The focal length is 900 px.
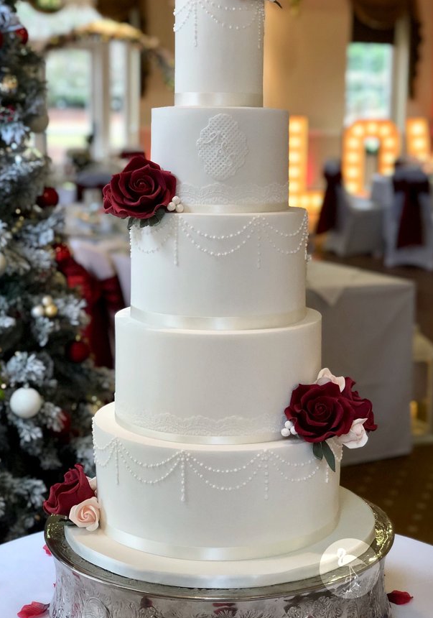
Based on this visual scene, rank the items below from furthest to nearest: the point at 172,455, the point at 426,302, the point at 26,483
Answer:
the point at 426,302 > the point at 26,483 > the point at 172,455

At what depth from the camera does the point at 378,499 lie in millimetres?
3698

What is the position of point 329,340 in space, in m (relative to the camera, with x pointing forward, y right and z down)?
(3.81, 0.48, 0.13)

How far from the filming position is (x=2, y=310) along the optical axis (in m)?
2.55

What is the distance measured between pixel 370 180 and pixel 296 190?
1.29 m

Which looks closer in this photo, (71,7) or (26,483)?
(26,483)

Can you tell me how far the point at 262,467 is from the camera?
1.55 meters

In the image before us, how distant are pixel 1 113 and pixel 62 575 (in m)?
1.40

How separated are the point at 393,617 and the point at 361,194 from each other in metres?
12.1

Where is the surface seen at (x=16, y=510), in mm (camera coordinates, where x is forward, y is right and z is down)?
(2621, -576, 581)

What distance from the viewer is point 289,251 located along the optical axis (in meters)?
1.62

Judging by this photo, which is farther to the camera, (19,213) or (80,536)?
(19,213)

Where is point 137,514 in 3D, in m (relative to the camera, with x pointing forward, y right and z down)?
(1.59, -0.14, 0.36)

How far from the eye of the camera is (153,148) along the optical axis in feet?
5.42

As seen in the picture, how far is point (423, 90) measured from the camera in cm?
1448

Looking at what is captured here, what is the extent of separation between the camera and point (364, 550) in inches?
62.3

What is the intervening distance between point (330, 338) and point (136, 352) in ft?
7.52

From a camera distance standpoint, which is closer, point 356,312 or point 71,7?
point 356,312

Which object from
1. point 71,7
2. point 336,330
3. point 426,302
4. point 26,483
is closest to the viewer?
point 26,483

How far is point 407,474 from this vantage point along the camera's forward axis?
3988mm

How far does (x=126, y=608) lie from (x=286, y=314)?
0.57 m

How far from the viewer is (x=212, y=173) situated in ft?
5.21

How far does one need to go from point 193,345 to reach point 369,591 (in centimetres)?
52
